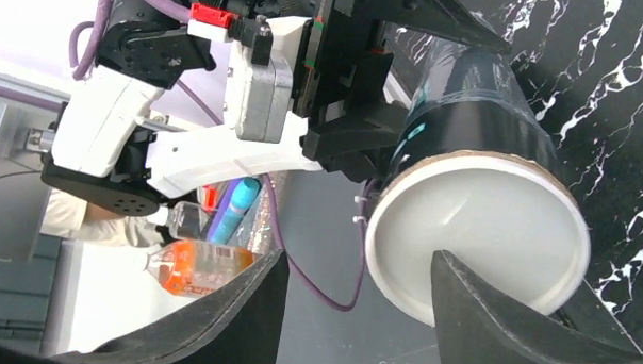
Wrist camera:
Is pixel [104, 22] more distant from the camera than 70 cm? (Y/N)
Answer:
N.
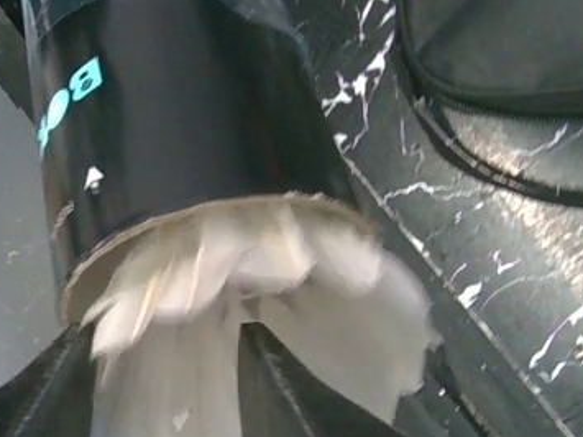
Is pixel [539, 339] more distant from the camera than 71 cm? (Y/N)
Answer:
N.
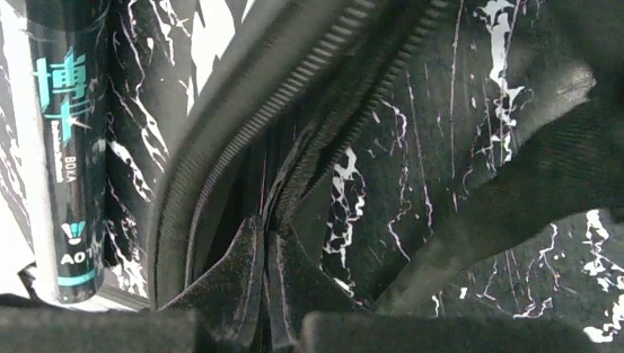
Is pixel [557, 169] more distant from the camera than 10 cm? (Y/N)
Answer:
Y.
